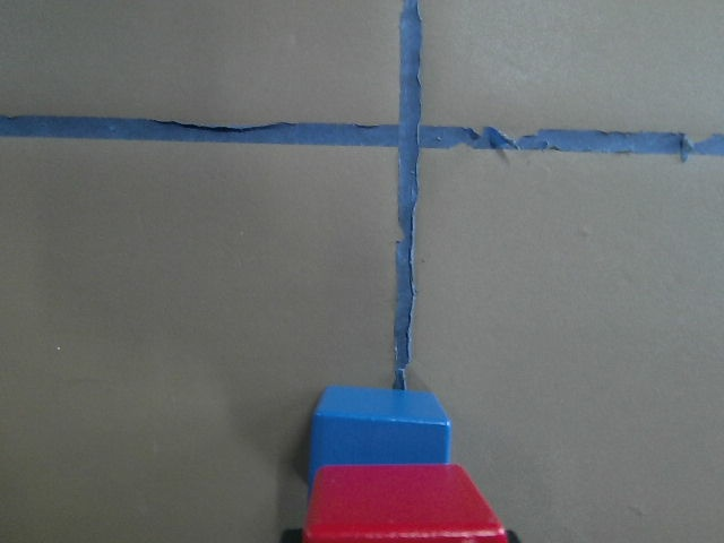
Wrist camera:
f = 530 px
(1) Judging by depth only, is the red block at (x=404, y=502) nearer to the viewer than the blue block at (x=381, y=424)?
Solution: yes
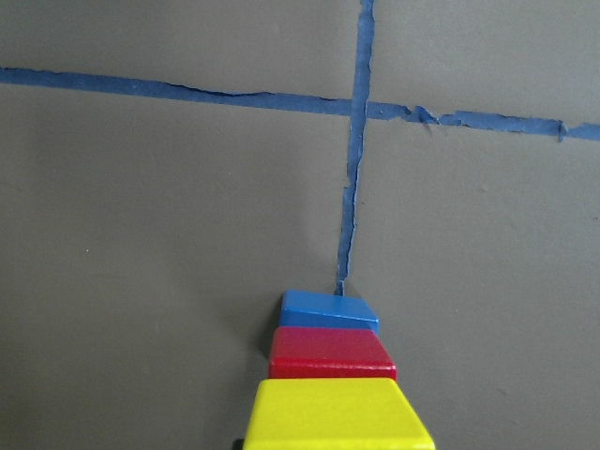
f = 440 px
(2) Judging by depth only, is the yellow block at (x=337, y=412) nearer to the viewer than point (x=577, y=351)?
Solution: yes
